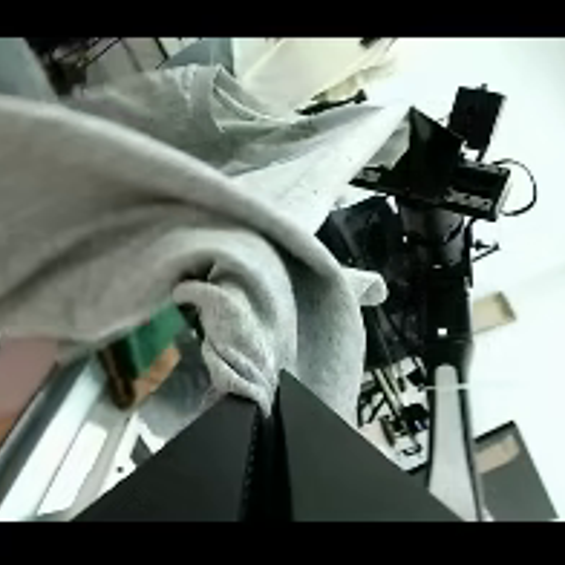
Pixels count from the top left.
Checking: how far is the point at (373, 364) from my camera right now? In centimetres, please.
Close to 176.3 centimetres.
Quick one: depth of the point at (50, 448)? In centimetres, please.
The point at (50, 448) sits about 75.6 centimetres away.
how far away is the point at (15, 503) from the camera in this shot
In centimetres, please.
67.4 centimetres from the camera.
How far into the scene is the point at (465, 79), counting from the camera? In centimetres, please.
Its depth is about 423.0 centimetres.
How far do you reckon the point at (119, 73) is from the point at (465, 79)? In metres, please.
My estimate is 2.172 metres.
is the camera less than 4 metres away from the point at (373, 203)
yep
